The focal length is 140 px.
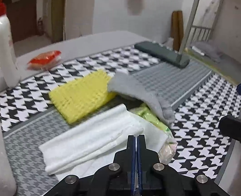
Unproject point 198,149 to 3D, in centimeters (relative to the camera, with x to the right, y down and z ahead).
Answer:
(10.7, 7.2, 16.3)

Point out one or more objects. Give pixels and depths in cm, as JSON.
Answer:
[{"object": "white towel", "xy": [98, 142], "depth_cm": 13.4}]

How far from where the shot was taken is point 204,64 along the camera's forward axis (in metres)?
1.156

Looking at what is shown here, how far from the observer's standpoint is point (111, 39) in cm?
44.9

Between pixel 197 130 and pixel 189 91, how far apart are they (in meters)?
0.101

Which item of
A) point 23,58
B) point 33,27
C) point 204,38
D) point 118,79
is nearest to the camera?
point 118,79

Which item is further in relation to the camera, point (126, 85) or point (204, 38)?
point (204, 38)

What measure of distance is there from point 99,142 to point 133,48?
0.336m

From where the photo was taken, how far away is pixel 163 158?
0.132m

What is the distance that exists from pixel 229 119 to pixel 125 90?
0.128 meters

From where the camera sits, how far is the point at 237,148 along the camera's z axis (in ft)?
0.528

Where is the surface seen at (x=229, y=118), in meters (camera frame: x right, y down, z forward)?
(0.086, 0.016, 0.086)

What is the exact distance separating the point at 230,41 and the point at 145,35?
1280mm

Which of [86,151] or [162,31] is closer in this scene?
[86,151]

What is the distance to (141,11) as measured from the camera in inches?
56.21

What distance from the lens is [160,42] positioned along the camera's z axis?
2.057 metres

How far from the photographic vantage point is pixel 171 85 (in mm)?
275

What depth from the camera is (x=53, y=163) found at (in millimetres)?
125
